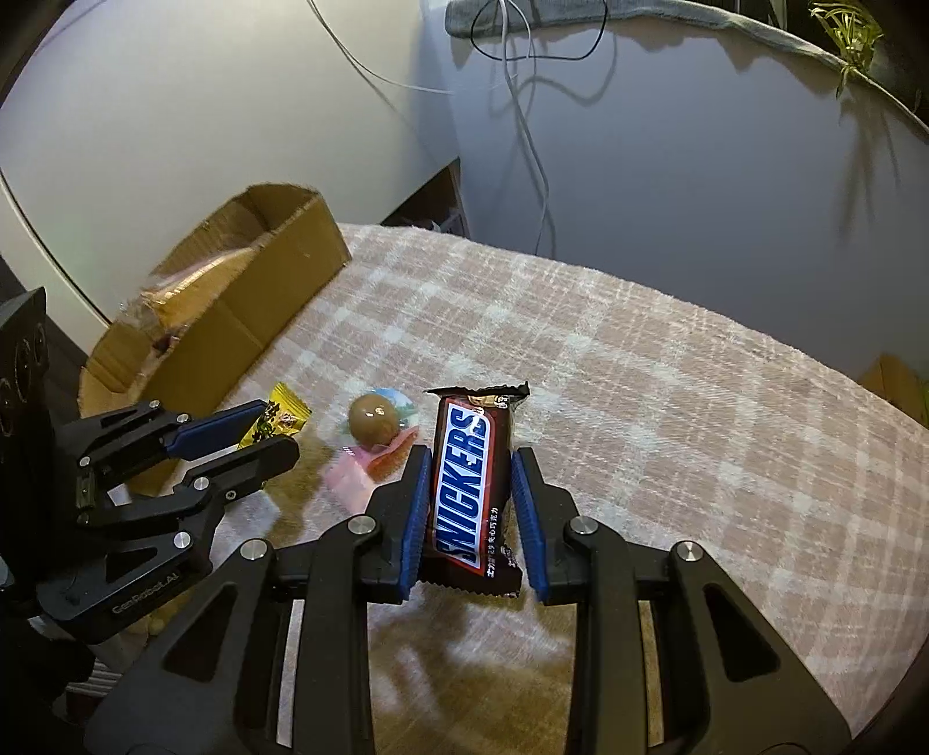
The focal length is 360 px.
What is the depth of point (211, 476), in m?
0.111
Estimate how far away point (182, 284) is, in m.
0.186
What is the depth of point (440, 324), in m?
0.205
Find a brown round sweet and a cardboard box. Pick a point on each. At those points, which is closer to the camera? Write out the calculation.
Brown round sweet: pixel (372, 415), depth ≈ 16.3 cm
Cardboard box: pixel (291, 229), depth ≈ 20.3 cm
Compare the depths: 16.3 < 20.3
Closer: brown round sweet
